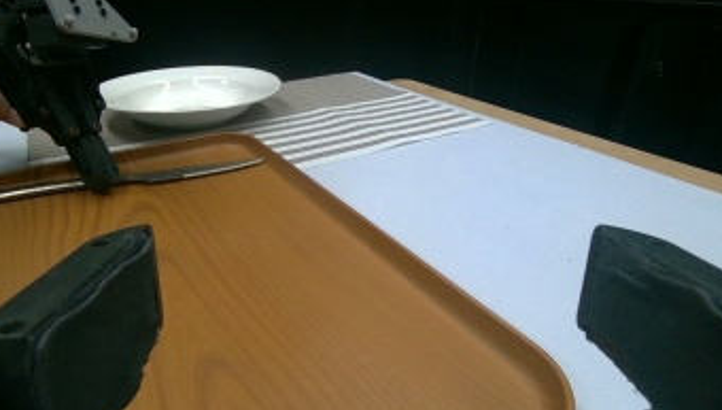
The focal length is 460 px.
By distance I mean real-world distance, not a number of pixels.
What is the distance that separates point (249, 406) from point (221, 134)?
0.309 metres

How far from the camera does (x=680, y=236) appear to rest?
325mm

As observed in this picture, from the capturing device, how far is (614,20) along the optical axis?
108.5cm

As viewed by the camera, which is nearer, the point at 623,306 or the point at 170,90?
the point at 623,306

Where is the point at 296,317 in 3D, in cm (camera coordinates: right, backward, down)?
(-3.3, -23.2, 5.7)

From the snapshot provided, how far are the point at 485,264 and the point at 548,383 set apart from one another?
10.0 cm

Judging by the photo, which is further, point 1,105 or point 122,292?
point 1,105

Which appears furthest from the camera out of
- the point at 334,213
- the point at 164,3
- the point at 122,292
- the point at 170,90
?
the point at 164,3

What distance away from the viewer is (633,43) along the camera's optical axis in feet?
3.542

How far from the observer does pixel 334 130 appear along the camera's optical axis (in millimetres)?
501

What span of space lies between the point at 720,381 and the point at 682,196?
0.377 metres

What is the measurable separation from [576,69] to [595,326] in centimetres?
121.7

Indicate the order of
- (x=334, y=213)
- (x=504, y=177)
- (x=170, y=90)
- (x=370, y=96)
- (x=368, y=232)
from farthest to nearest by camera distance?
(x=370, y=96) → (x=170, y=90) → (x=504, y=177) → (x=334, y=213) → (x=368, y=232)

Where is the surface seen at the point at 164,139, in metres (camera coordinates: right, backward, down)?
(-0.203, -0.465, -0.068)

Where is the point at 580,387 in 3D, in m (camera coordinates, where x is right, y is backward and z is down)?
(0.097, -0.208, 0.081)

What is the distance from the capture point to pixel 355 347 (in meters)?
0.217

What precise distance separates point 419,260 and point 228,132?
30.4 cm

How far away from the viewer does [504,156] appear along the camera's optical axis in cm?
44.7

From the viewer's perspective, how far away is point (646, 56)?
107.5cm

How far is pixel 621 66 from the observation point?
1107mm

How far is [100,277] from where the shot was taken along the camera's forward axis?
2.63 inches

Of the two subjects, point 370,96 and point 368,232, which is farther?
point 370,96

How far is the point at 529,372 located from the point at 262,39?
0.782 metres
